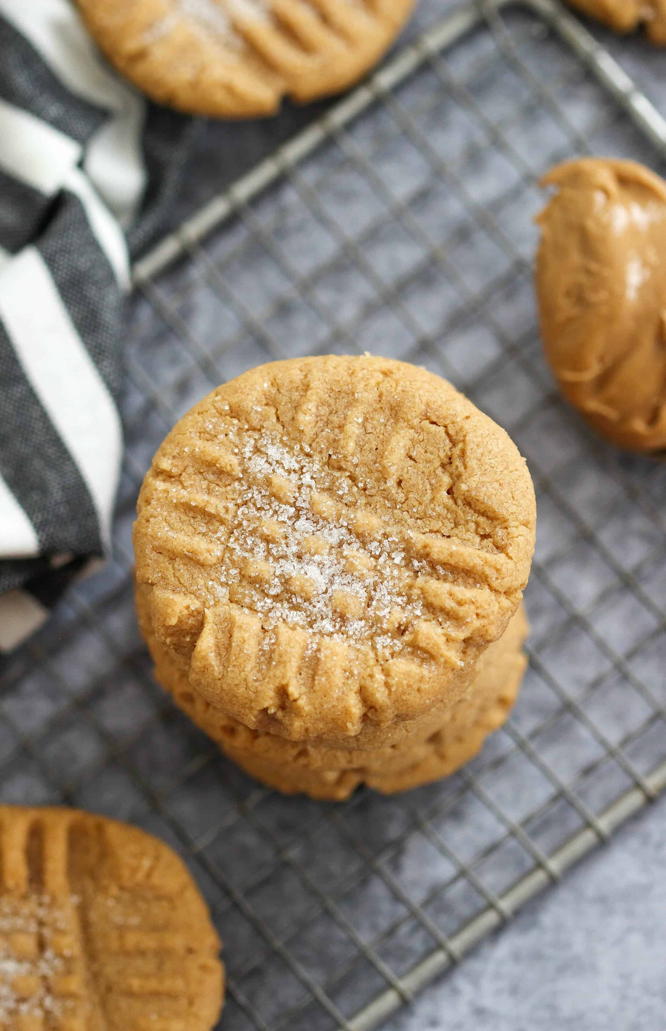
What's the depth to the peanut butter cookie at (x=332, y=545) in inches?
9.4 inches
Please tell me the depth of the spot at pixel (x=283, y=615) as seen from the camera. [inches]
9.3 inches
distance the peanut butter cookie at (x=332, y=545) and the spot at pixel (x=471, y=554)
[inches]
0.9 inches
Depth of the spot at pixel (x=471, y=554) from the viewer in inches?
9.2 inches
Could you check if the spot at pixel (x=31, y=16) is closer to the camera than 5 inches? Write 1 for yes and 0 for no.
0
Could you estimate how far the spot at pixel (x=175, y=82) is from the camera in inches?
11.6 inches
Can you measure the spot at pixel (x=31, y=16) to the spot at pixel (x=175, y=82) in inches?
1.3 inches
